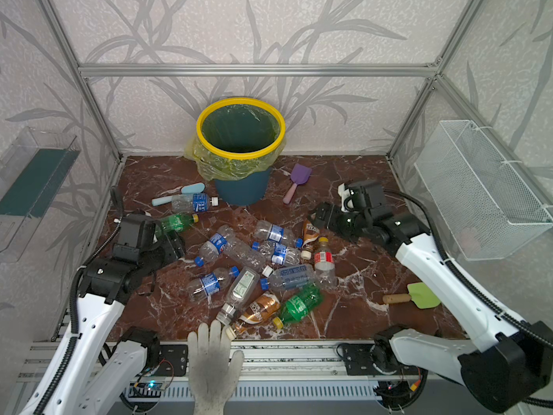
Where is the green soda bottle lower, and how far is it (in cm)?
(297, 309), 78.2 cm
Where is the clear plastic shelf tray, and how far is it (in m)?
(14, 198), 0.682 m
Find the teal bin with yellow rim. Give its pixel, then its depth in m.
(238, 139), 1.075 m
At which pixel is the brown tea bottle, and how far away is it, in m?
(266, 307), 0.790 m
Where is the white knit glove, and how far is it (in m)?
(210, 356), 0.755 m
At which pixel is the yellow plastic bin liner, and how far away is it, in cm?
(214, 167), 87.9 cm
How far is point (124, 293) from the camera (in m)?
0.490
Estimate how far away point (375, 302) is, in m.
0.853
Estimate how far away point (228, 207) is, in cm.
106.9
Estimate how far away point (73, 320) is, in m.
0.441
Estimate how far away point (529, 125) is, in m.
0.691
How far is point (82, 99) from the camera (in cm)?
102.5
